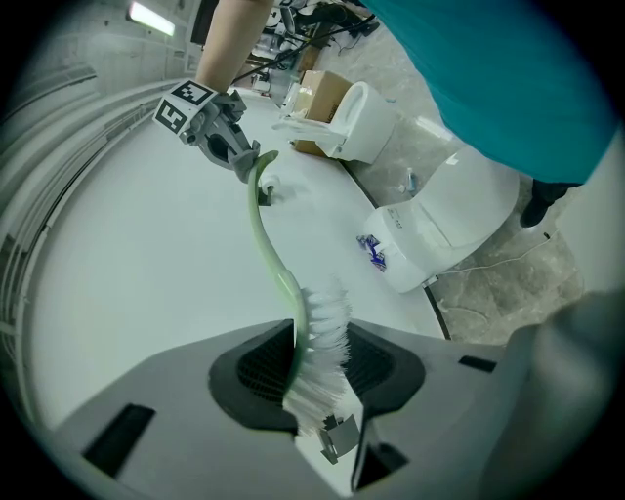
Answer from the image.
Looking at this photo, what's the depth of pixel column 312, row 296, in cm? 11.1 cm
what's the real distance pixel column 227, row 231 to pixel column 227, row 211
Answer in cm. 13.7 cm
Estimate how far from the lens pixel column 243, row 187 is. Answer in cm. 82.6 cm
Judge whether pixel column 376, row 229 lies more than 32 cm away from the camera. yes
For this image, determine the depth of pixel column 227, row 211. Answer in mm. 692 mm
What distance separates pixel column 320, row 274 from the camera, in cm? 68.8 cm
